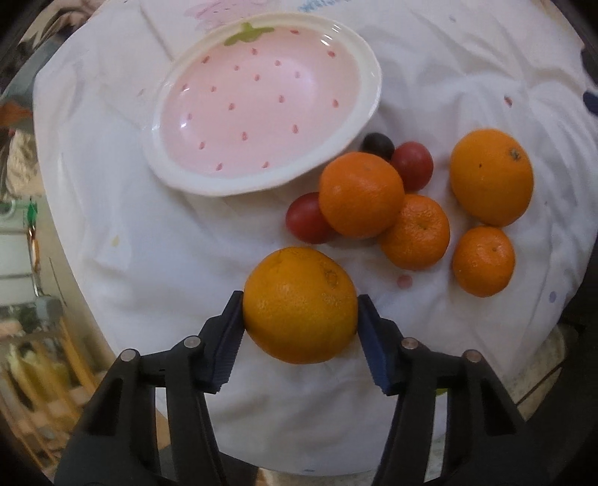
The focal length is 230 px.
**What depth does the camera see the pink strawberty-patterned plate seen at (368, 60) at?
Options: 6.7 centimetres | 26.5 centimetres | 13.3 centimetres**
13.3 centimetres

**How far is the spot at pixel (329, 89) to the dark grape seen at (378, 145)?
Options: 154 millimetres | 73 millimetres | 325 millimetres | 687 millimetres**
73 millimetres

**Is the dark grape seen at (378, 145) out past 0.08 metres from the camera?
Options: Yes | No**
Yes

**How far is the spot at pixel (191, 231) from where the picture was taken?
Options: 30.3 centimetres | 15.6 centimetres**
15.6 centimetres

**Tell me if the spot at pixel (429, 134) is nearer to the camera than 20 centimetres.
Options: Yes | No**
Yes

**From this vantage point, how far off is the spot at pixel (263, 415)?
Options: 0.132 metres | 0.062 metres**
0.132 metres

